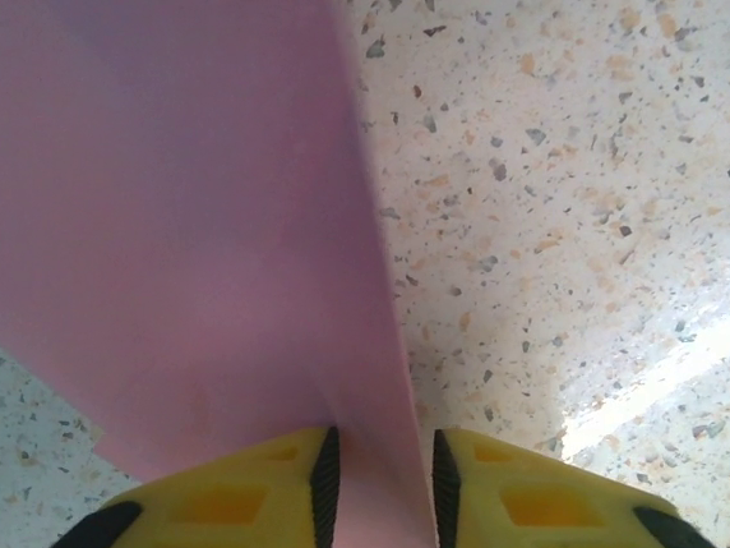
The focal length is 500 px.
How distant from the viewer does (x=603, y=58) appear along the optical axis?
0.093 m

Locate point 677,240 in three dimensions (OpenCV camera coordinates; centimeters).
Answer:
(6.1, -0.7, 9.5)

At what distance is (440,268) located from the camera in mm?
102

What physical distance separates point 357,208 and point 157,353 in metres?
0.055

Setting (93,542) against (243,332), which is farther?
(243,332)

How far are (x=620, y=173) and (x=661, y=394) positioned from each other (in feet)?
0.150

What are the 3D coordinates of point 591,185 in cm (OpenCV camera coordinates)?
(4.5, -1.7, 9.6)

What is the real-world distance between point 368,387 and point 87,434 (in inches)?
2.70

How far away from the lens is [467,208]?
0.100m

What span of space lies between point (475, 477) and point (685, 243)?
2.53 inches

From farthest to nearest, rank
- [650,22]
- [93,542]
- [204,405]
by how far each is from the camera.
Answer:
[204,405]
[650,22]
[93,542]

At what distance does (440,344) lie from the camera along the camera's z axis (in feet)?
0.342

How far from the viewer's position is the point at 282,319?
0.351 ft

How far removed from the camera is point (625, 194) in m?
0.096

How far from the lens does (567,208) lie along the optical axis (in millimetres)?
98

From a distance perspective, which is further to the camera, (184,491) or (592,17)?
(592,17)

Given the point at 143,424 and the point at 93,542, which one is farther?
the point at 143,424

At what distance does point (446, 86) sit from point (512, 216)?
29 mm

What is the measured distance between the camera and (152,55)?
0.103 m

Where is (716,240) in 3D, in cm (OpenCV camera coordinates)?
(6.9, -0.6, 9.4)

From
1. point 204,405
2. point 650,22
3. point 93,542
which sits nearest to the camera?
point 93,542

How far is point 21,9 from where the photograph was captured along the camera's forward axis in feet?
0.346
